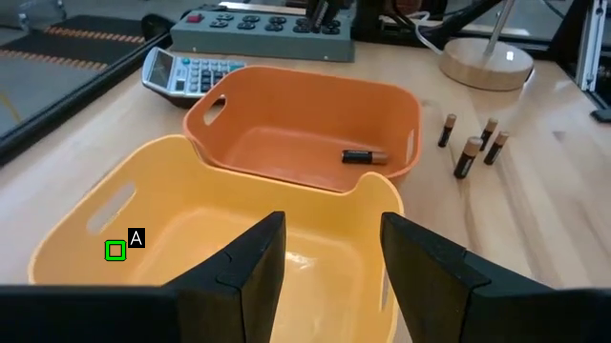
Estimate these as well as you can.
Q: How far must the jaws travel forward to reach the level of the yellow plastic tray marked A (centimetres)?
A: 10.5
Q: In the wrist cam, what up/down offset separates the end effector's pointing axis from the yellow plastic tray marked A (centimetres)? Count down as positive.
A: 7.9
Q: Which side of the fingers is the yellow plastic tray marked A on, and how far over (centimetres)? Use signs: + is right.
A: -15.9
